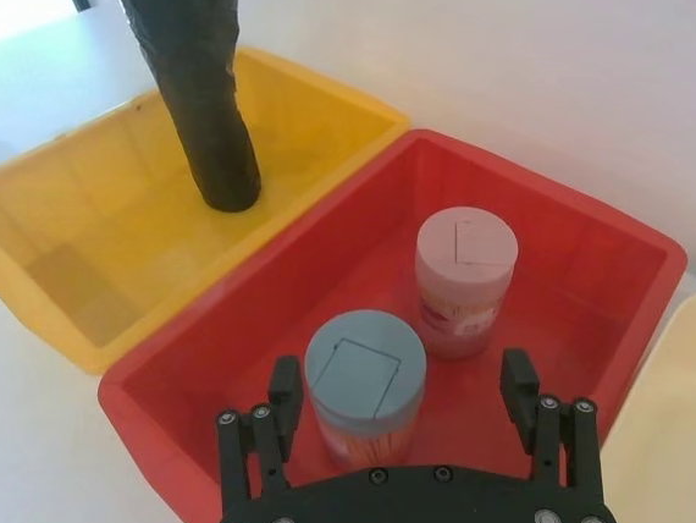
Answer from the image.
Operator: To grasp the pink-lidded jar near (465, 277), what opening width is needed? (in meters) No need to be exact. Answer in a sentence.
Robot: The breadth of the pink-lidded jar near (465, 277) is about 0.04 m.
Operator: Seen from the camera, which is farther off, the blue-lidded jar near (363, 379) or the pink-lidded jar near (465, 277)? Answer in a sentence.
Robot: Comparing how far the blue-lidded jar near (363, 379) and the pink-lidded jar near (465, 277) are from the camera, the farther is the pink-lidded jar.
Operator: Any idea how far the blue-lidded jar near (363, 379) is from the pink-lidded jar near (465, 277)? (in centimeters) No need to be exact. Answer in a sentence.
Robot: The blue-lidded jar near (363, 379) and the pink-lidded jar near (465, 277) sit about 7 cm from each other.
